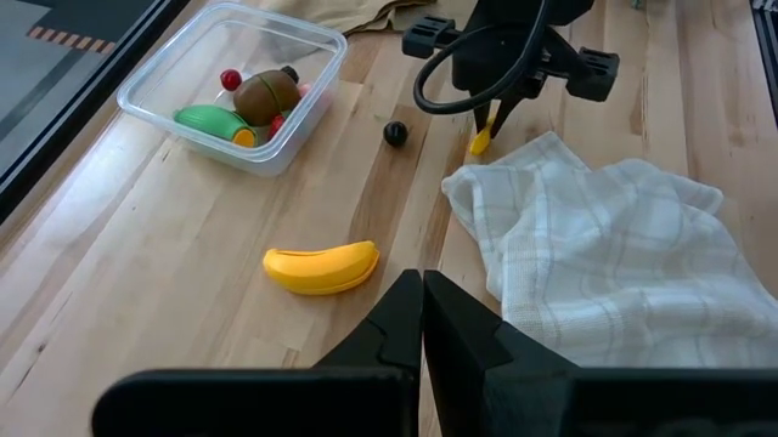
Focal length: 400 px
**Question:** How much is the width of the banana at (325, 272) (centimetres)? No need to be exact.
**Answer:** 3 cm

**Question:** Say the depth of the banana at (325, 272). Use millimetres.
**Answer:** 315 mm

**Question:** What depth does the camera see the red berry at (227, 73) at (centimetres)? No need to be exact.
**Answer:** 43 cm

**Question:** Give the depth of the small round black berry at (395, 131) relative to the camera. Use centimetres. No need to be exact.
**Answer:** 40 cm

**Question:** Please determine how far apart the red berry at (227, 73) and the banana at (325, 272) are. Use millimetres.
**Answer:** 268 mm

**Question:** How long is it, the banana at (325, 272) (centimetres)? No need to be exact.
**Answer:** 9 cm

